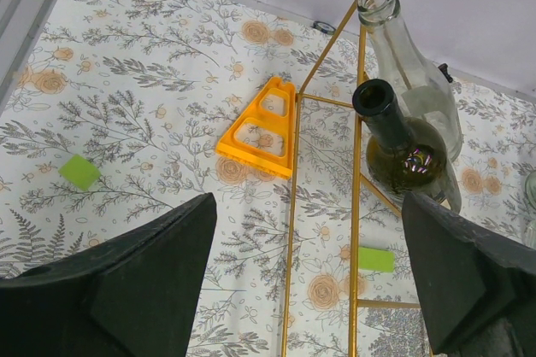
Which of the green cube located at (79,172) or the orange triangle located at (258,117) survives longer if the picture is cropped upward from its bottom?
the orange triangle
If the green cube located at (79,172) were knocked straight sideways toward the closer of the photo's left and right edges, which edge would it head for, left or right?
left
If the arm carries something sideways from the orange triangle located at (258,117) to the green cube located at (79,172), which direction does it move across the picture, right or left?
left
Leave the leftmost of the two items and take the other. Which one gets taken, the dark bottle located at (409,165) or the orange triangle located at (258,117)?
the dark bottle
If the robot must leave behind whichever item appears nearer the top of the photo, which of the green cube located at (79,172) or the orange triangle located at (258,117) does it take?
the green cube
